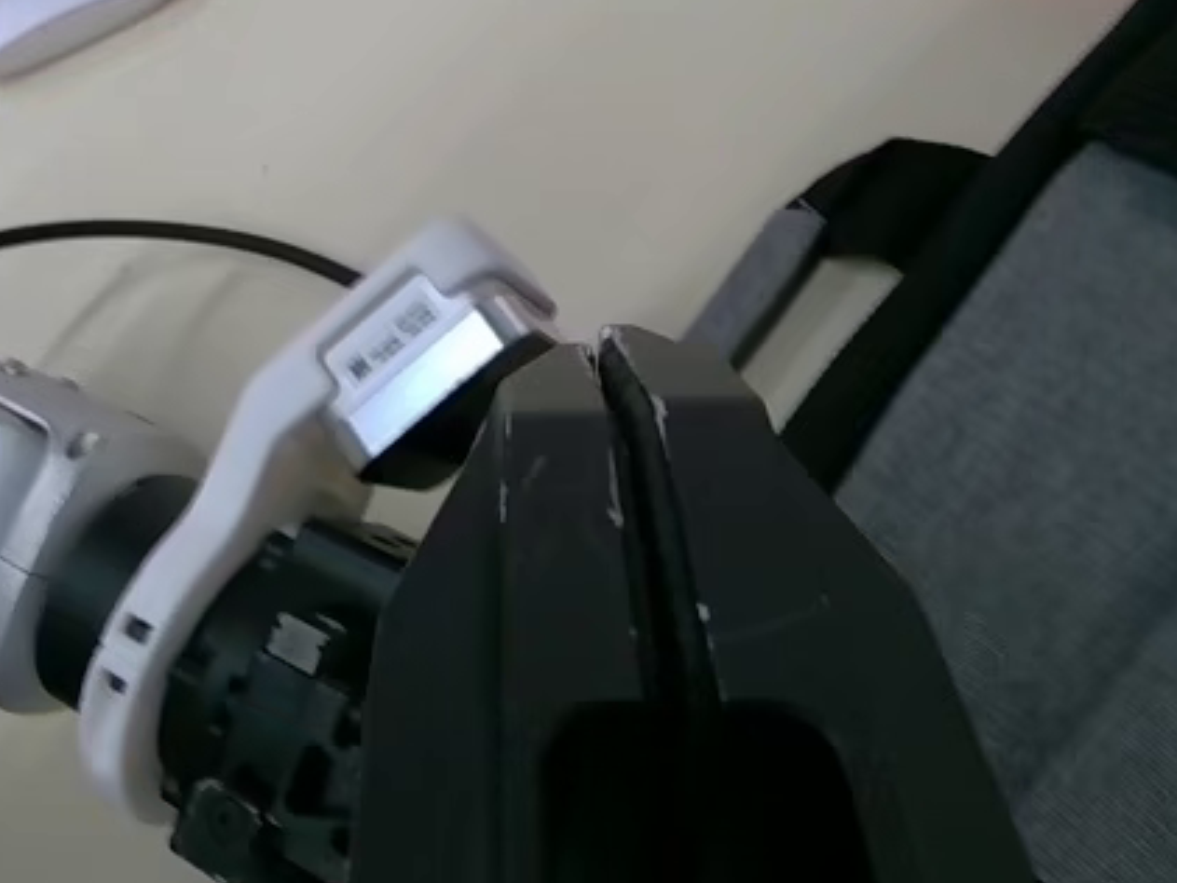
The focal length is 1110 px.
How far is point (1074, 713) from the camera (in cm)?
15.2
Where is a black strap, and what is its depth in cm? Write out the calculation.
Position in the image: (876, 202)
Edge pixels: (693, 322), (977, 154)
Size in the image = sqrt((977 - 693)^2 + (322 - 154)^2) = 330 px
Actual size ≈ 7.6 cm
Distance from the camera = focal length * actual size / size in the image = 1110 * 7.6 / 330 = 25.6 cm
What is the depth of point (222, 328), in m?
0.320
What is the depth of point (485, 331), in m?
0.175
